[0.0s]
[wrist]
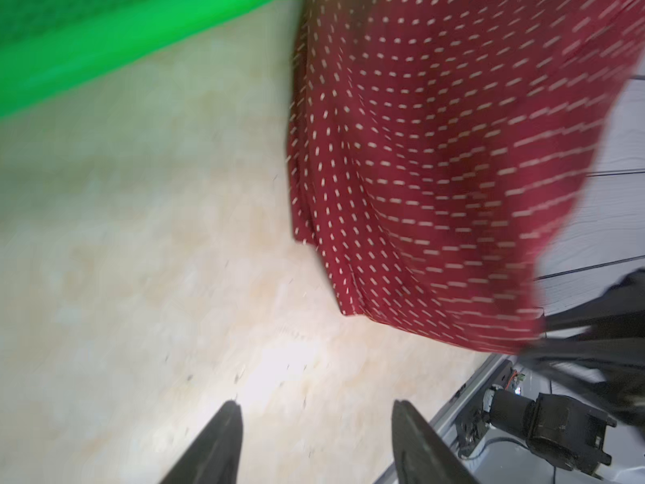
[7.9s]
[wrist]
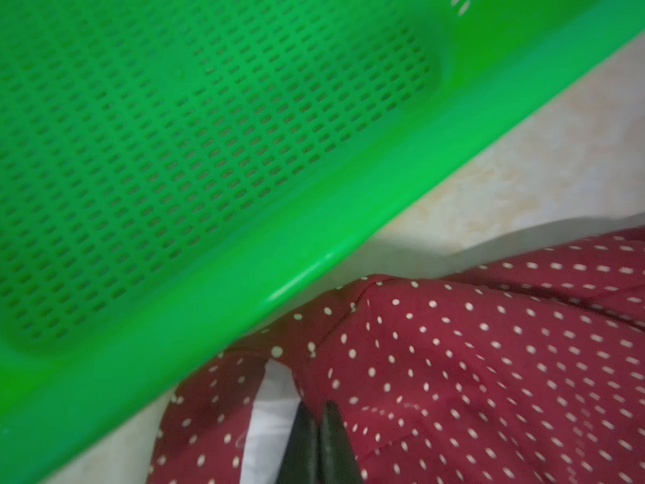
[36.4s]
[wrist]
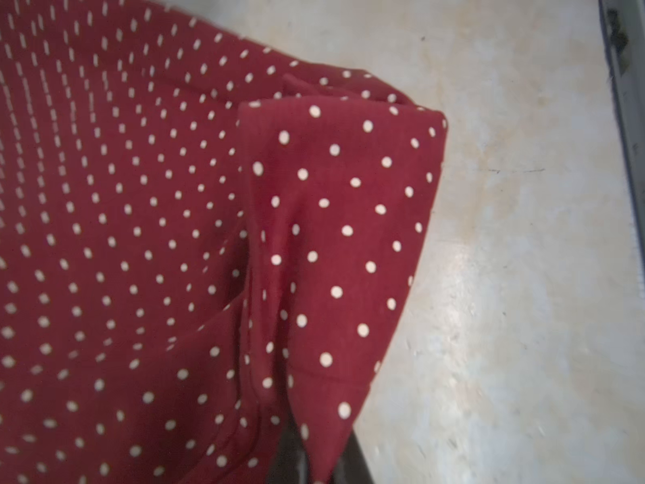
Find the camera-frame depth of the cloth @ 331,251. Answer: The depth is 0.081m.
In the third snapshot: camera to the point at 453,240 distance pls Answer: Somewhere near 0.139m.
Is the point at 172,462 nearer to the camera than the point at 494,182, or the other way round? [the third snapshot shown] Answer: The point at 172,462 is nearer.
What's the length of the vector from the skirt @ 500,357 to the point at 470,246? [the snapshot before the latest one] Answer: Looks like 0.058m.
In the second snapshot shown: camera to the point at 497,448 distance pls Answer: That's 0.146m.
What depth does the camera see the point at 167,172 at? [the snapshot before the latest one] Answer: Depth: 0.144m.
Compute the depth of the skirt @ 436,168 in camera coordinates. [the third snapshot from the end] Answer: Somewhere near 0.181m.
